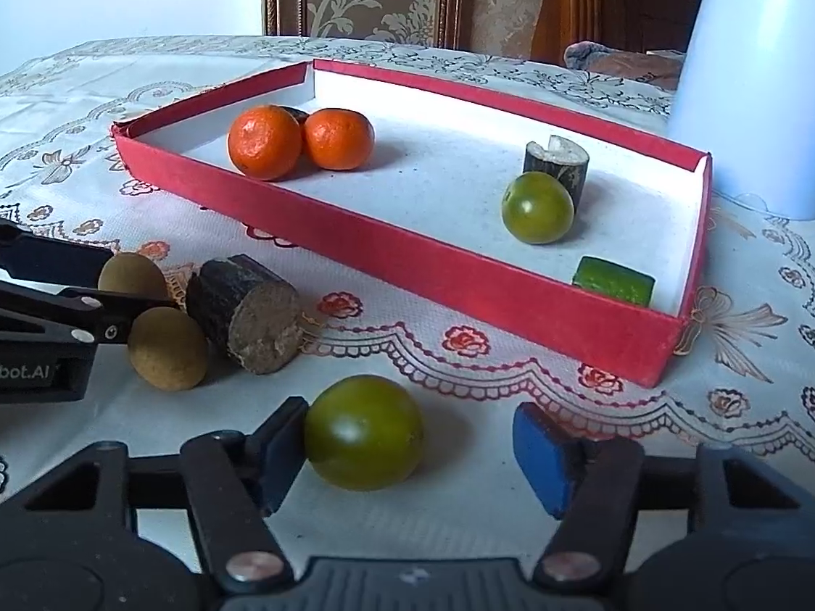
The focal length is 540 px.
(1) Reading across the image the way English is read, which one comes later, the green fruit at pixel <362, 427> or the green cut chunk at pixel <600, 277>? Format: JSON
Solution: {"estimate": "the green cut chunk"}
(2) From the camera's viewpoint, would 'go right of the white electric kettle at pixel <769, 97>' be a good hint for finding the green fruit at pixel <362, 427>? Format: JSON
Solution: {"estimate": "no"}
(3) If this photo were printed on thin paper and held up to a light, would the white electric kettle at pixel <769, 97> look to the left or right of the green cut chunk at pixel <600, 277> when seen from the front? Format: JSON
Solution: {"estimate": "right"}
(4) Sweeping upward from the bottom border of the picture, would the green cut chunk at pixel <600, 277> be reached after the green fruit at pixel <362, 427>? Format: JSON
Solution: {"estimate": "yes"}
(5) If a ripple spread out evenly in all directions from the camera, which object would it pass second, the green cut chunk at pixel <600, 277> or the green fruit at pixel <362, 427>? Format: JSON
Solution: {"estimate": "the green cut chunk"}
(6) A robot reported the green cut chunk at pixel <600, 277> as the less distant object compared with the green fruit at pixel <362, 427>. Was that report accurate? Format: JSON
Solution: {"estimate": "no"}
